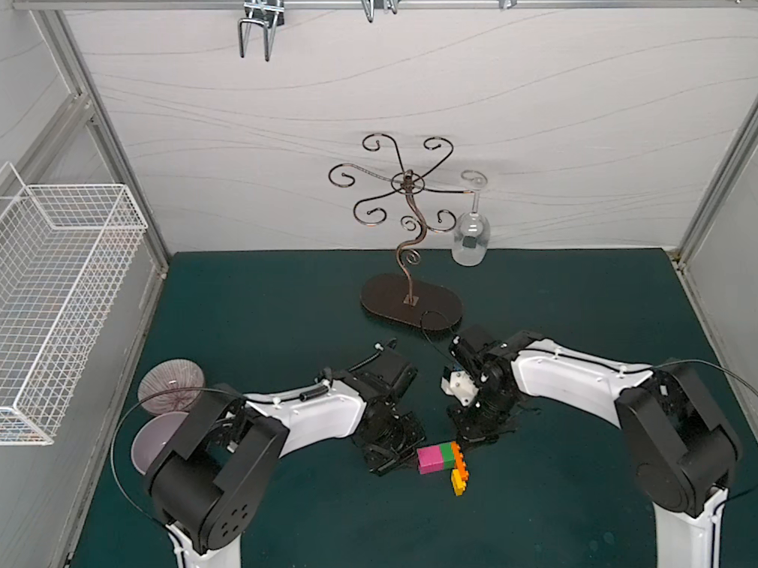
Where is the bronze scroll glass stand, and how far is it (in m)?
(398, 299), 1.129 m
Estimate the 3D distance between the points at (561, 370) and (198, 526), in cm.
41.9
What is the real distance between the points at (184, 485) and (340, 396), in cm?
21.3
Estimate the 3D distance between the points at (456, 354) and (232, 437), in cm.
38.2
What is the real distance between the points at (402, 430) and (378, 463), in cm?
6.3
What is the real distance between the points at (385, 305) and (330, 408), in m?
0.538
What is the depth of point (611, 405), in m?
0.545
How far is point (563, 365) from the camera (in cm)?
65.5
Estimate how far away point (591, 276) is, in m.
1.221
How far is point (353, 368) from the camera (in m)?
0.787
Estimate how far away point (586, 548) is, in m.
0.841
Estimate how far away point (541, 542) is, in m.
0.842
